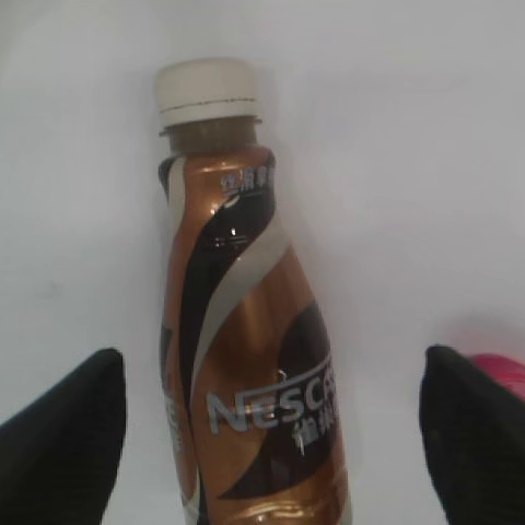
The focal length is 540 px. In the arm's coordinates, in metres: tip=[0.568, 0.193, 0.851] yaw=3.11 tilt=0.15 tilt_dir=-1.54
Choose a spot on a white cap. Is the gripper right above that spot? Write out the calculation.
White cap: pixel (208, 88)
Going straight down, the gripper lands at: (273, 328)
Offset right in the image ≈ -0.019 m
Offset up in the image ≈ 0.066 m
Image right, in the arm's axes = (cos(yaw), sin(yaw)) = (cos(3.11), sin(3.11)) = (-1.000, 0.032)
Image up, in the arm's axes = (-sin(yaw), cos(yaw)) = (-0.032, -1.000)
Move = offset right * image right + offset up * image up = -0.019 * (-1.000, 0.032) + 0.066 * (-0.032, -1.000) = (0.017, -0.067) m
Goal = tip + move = (0.568, 0.193) + (0.017, -0.067) = (0.585, 0.126) m
Distance to move = sqrt(0.017^2 + (-0.067)^2) = 0.069 m
Lined up (within 0.02 m)? 0.069 >= 0.02, so no
